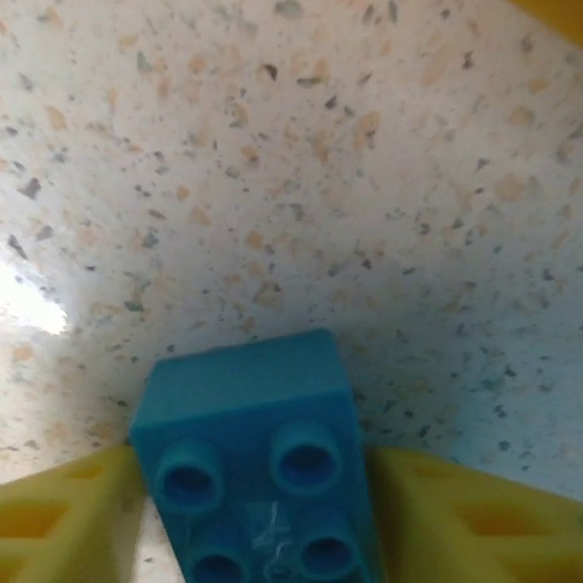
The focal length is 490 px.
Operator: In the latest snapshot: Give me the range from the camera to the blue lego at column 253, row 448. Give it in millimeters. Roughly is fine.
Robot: 69mm
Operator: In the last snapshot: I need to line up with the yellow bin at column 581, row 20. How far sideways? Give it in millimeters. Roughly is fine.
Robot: 43mm to the right
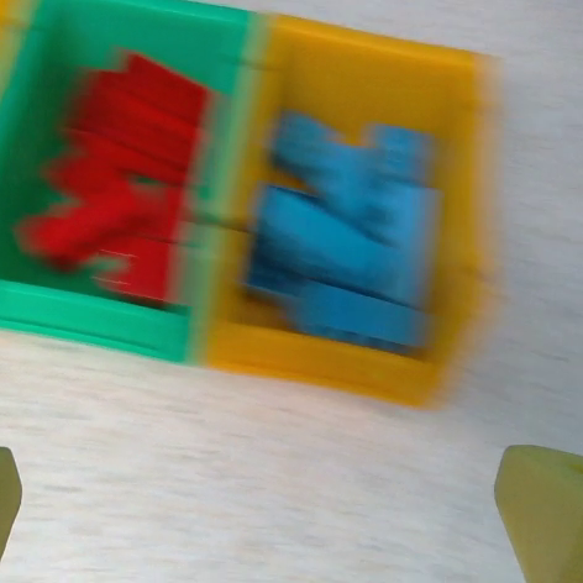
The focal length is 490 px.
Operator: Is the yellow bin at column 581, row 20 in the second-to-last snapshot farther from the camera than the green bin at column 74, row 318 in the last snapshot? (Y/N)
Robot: N
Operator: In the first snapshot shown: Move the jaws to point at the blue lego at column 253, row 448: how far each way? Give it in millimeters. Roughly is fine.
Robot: 1mm to the left, 22mm up
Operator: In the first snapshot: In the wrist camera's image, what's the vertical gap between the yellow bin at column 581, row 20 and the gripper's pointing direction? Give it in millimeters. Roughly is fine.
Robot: 76mm up
